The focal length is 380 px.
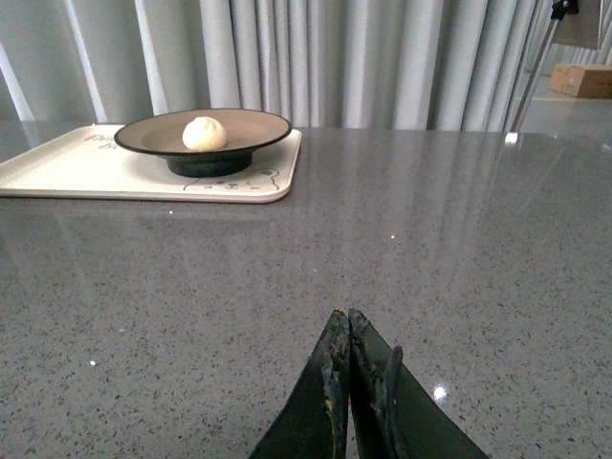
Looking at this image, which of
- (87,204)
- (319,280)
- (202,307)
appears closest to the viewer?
(202,307)

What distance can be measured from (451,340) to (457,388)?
0.123ft

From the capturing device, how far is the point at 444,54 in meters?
0.664

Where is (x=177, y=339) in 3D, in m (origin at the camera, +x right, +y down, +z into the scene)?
(-0.083, 0.068, 0.245)

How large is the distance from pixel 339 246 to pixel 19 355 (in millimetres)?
245

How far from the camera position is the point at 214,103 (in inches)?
27.24

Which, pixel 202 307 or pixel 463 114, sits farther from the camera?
pixel 463 114

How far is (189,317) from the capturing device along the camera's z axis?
263 millimetres

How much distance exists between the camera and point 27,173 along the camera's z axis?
0.491m

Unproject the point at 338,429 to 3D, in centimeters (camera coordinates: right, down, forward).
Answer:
(0.5, 3.2, 6.2)

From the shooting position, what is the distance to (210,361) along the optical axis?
22.9 cm

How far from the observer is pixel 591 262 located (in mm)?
325

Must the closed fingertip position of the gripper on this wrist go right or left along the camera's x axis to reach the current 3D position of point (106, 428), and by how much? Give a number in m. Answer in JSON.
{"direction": "left", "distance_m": 0.110}

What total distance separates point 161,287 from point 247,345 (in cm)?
9.6

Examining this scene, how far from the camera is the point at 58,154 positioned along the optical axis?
0.554 m

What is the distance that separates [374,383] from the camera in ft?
0.234

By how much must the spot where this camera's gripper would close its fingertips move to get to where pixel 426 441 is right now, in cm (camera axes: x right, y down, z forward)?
(1.1, 1.0, -4.1)

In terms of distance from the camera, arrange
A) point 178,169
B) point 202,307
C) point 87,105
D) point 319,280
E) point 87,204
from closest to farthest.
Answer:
point 202,307 → point 319,280 → point 87,204 → point 178,169 → point 87,105

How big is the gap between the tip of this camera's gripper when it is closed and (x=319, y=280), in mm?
201

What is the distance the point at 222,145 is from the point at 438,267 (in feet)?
1.023

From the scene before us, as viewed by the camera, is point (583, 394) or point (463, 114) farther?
point (463, 114)

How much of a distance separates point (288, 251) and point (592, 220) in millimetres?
321

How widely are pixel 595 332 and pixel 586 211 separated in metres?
0.215

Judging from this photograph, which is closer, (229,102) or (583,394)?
(583,394)

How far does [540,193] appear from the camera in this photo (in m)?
0.452

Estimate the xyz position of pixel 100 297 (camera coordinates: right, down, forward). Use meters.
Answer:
(-0.153, 0.048, 0.282)

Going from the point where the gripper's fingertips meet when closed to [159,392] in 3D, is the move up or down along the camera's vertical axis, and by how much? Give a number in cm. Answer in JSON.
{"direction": "down", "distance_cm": 6.6}
